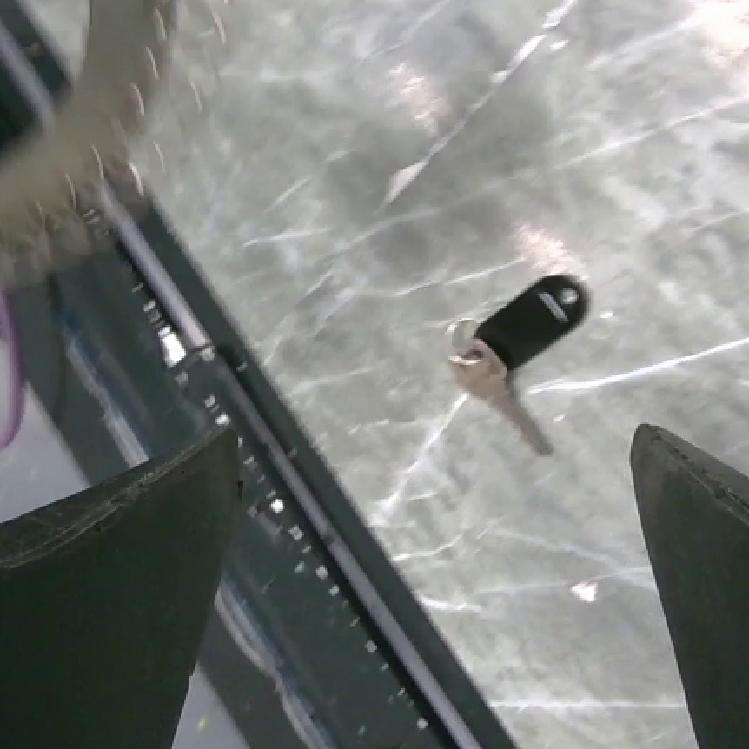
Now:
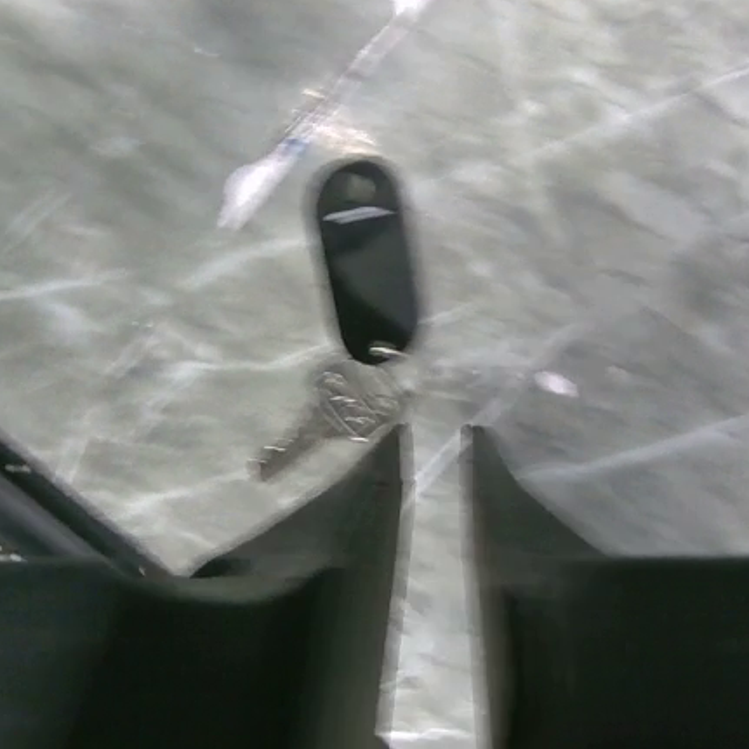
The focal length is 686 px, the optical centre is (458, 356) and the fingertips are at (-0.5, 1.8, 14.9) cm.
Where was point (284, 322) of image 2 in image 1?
[409, 265]
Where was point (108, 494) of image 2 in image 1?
[286, 376]
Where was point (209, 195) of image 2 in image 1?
[381, 186]
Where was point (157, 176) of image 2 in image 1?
[355, 172]
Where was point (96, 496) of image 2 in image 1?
[279, 377]
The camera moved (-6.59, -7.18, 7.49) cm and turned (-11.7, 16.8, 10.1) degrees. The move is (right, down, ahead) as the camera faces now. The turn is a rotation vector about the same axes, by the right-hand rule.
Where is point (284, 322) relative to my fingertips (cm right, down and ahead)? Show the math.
Same point in image 1: (409, 265)
Lens distortion: small
Corrected for the turn = (409, 265) rotated by (11.7, -16.8, -10.1) degrees = (157, 134)
Parallax in y = 134 − 322 = -188 px
Pixels from centre = 134 − 356 = -222 px
Depth = (focal length × move down − pixels from centre × move ahead) / parallax = (686 × (-7.18) − (-222) × 7.49) / (-188) = (-4925.48 − (-1662.78)) / (-188) = -3262.7 / (-188) = 17.4 cm
Right of the camera = (x − centre x) × depth / focal length = (284 − 458) × 17.4 / 686 = -4.4 cm
Down from the camera = (y − centre y) × depth / focal length = (322 − 356) × 17.4 / 686 = -0.9 cm
From the fingertips = (right, down, depth) − fingertips = (-4.4, -0.9, 17.4) − (-0.5, 1.8, 14.9) = (-3.9, -2.7, 2.5) cm
Between the fingers? no
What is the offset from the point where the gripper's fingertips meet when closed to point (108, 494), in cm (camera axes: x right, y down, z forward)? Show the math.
Same point in image 1: (286, 376)
Lens distortion: small
Corrected for the turn = (286, 376) rotated by (11.7, -16.8, -10.1) degrees = (39, 282)
Parallax in y = 282 − 494 = -212 px
Pixels from centre = 282 − 356 = -74 px
Depth = (focal length × move down − pixels from centre × move ahead) / parallax = (686 × (-7.18) − (-74) × 7.49) / (-212) = (-4925.48 − (-554.26)) / (-212) = -4371.22 / (-212) = 20.6 cm
Right of the camera = (x − centre x) × depth / focal length = (108 − 458) × 20.6 / 686 = -10.5 cm
Down from the camera = (y − centre y) × depth / focal length = (494 − 356) × 20.6 / 686 = 4.1 cm
From the fingertips = (right, down, depth) − fingertips = (-10.5, 4.1, 20.6) − (-0.5, 1.8, 14.9) = (-10.0, 2.3, 5.7) cm
Between the fingers? no
